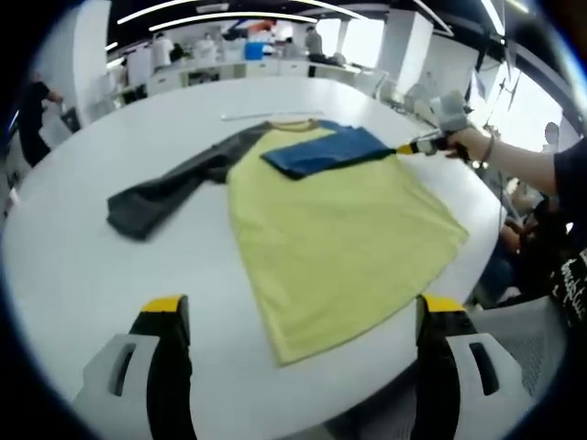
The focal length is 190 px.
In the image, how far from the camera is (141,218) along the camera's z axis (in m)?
0.191

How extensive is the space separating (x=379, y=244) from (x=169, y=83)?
236.6 cm

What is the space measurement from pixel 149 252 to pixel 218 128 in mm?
317

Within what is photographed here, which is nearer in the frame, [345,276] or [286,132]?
[345,276]

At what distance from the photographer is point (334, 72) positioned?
2.561 meters

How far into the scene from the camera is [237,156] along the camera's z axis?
30.9 centimetres

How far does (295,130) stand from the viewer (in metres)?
0.397

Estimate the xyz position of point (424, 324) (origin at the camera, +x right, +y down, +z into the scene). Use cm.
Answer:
(6.3, 5.6, 7.4)

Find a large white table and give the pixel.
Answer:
(83, 275)

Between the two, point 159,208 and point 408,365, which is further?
point 159,208

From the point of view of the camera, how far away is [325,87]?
2.612ft

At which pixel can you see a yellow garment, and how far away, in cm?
[339,247], 22.1 cm

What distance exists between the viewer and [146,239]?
18.6cm

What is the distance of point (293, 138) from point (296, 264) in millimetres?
267

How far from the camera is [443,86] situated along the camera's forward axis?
273.1 centimetres

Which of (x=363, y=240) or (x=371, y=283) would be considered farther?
(x=363, y=240)

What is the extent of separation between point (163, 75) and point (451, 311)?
2448 mm

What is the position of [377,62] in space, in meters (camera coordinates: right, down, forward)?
(1.821, -3.639, 3.310)

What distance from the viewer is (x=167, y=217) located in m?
0.213
